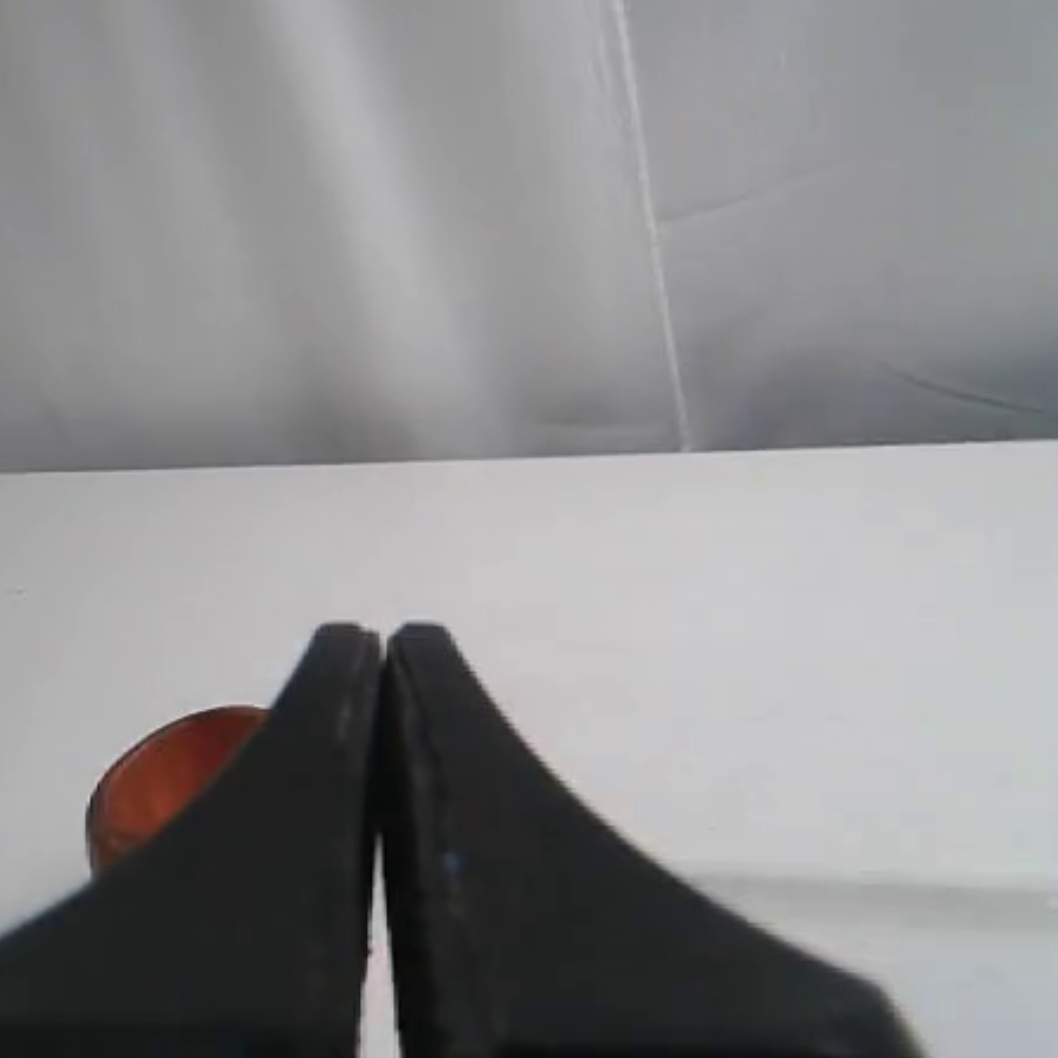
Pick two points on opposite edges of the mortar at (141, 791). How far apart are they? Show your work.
Physical size ≈ 8.5 cm
Edge pixels: (86, 841), (239, 706)
Size in pixels = √((239 − 86)² + (841 − 706)²) = 204 px
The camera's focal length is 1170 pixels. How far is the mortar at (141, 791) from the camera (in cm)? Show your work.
Distance from the camera = focal length × physical size ÷ size in pixels = 1170 × 8.5 ÷ 204 = 48.8 cm
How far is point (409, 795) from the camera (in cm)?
8.8
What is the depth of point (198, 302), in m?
1.052
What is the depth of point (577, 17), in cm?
80.3
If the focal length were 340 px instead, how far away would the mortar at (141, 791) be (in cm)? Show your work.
Distance from the camera = focal length × physical size ÷ size in pixels = 340 × 8.5 ÷ 204 = 14.2 cm
